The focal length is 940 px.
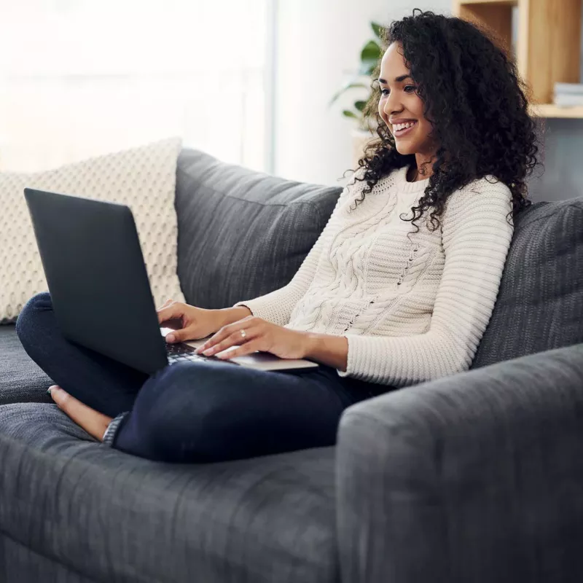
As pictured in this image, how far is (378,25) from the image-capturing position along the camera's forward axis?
3.05 m

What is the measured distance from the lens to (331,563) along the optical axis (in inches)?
42.7

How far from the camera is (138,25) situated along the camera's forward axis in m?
3.73

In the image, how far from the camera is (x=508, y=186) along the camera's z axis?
63.4 inches

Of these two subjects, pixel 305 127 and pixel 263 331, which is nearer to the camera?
pixel 263 331

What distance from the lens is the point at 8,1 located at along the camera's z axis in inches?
133

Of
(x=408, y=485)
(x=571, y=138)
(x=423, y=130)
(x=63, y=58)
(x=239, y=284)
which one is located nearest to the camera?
(x=408, y=485)

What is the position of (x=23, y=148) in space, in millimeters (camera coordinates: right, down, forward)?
(-997, -533, 3490)

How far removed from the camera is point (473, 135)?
1.66m

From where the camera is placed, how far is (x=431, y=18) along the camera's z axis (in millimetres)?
1722

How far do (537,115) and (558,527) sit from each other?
1.42 m

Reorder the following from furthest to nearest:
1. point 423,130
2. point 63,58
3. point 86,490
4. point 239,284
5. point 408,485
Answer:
1. point 63,58
2. point 239,284
3. point 423,130
4. point 86,490
5. point 408,485

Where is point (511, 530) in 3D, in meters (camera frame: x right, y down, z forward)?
(0.27, 0.29, 1.13)

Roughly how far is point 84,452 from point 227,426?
258 millimetres

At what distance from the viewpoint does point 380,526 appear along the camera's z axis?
103 centimetres

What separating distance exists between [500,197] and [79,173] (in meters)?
1.28

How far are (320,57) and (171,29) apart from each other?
0.62 meters

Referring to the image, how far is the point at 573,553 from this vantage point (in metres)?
1.20

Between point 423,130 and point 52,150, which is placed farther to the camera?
point 52,150

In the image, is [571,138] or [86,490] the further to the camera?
[571,138]

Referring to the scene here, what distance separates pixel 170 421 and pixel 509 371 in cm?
46

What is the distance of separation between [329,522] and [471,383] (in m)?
0.24

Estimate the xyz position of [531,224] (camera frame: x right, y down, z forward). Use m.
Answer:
(0.40, -0.11, 1.55)
